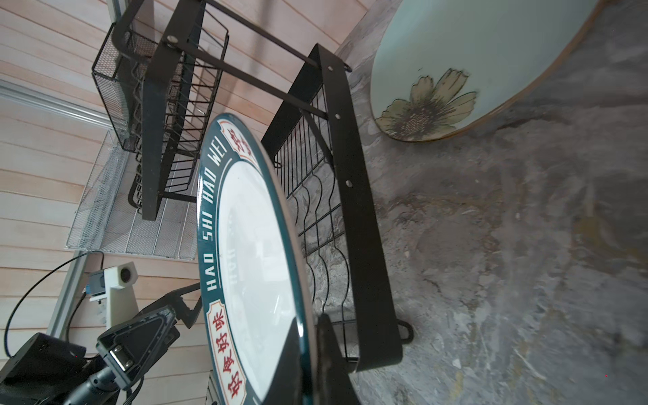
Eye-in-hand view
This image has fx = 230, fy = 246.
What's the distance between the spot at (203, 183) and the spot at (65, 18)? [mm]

Best guess: 607 mm.

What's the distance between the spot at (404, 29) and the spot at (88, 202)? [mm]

Best guess: 837 mm.

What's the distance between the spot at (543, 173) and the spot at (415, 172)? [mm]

Best guess: 98 mm.

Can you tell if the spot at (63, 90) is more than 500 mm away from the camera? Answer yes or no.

Yes.

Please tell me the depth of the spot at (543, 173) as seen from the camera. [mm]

Roughly 151 mm.

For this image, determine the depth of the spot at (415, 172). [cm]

Roughly 23.8 cm.

